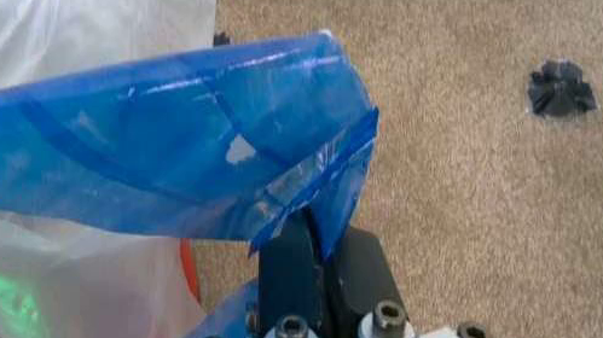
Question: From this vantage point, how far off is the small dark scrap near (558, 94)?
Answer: 37.4 centimetres

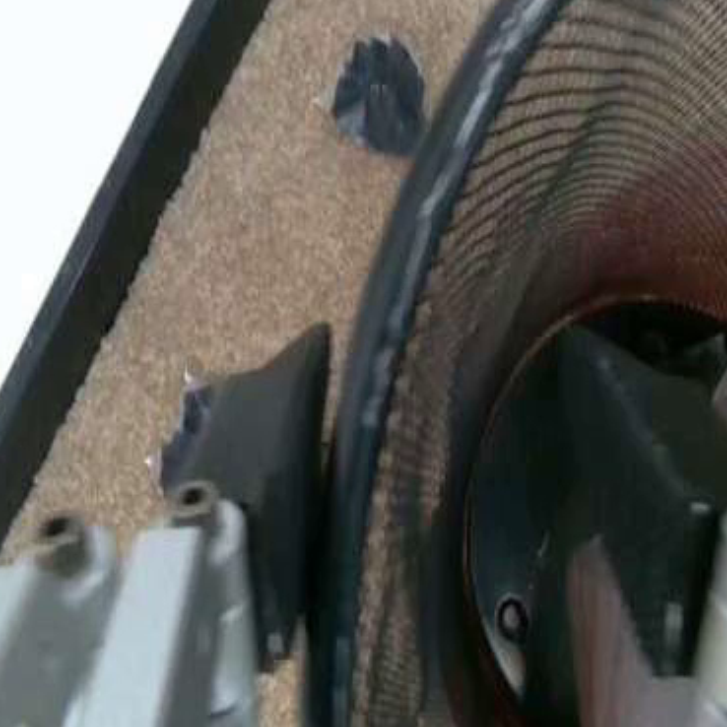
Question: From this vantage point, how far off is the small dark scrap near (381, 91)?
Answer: 37.2 centimetres

